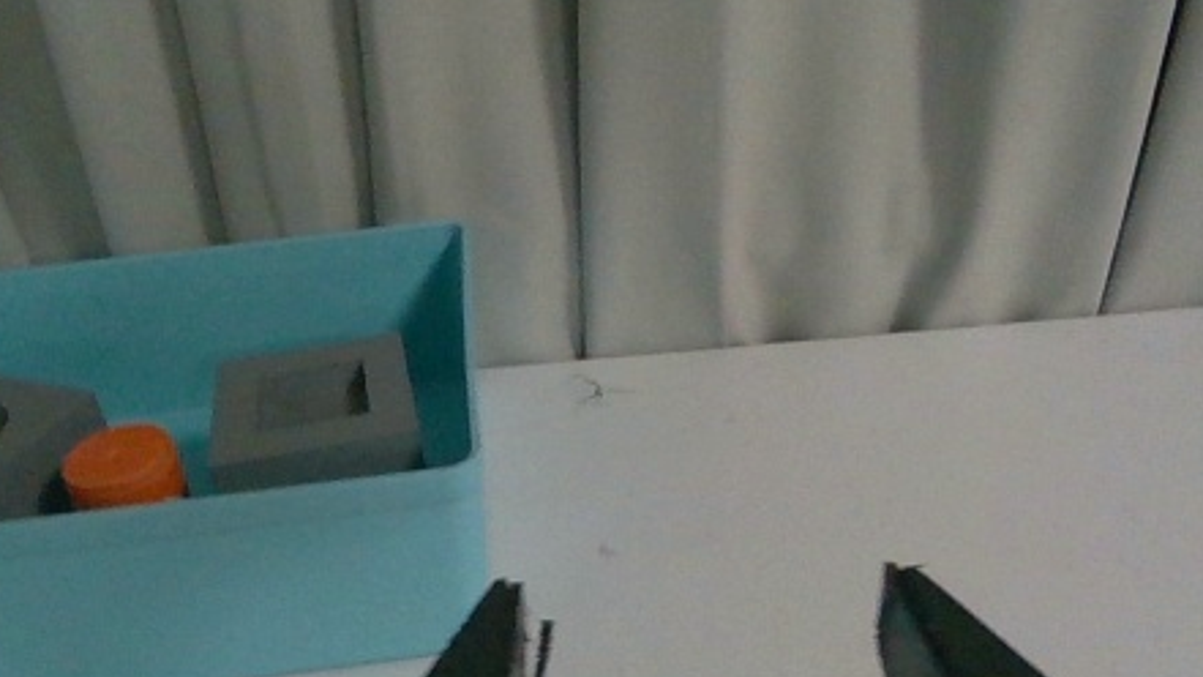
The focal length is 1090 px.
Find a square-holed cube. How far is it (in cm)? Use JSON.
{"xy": [306, 416], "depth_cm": 48.9}
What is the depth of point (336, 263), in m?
0.60
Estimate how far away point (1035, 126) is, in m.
0.59
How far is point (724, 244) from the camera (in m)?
0.62
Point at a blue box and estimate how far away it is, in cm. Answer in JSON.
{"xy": [246, 585], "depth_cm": 43.3}
